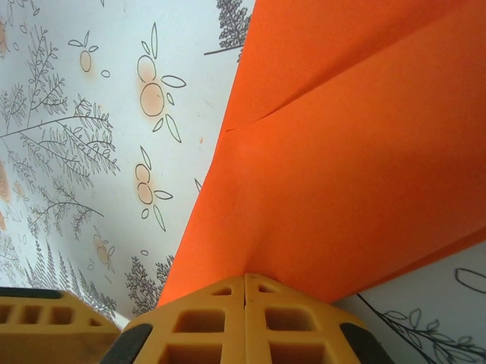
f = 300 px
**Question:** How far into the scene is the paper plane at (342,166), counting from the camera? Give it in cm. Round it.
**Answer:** Roughly 6 cm

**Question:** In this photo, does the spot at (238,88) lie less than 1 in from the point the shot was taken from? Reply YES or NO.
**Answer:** NO

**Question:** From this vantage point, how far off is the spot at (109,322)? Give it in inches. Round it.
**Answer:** Roughly 6 in

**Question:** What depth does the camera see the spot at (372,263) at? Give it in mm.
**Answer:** Roughly 66 mm

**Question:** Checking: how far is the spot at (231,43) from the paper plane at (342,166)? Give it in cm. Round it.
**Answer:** Roughly 4 cm

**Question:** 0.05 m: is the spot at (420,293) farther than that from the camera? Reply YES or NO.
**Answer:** YES

